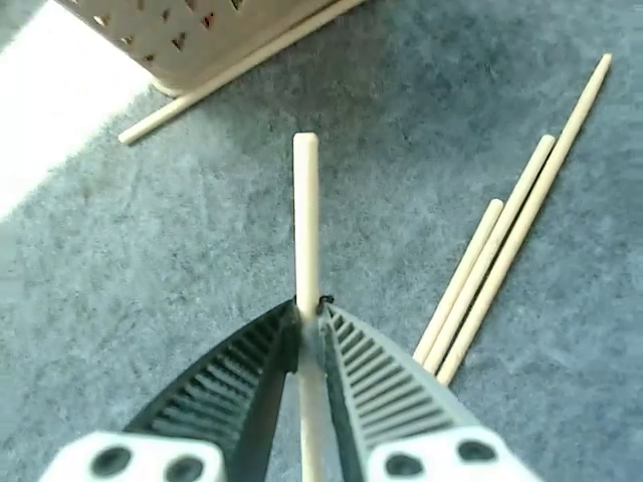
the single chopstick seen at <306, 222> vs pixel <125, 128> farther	Pixel <125, 128>.
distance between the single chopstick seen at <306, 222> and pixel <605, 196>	14.3 cm.
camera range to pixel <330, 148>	22.0 cm.
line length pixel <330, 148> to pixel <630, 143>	13.2 cm.
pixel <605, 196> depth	19.8 cm.
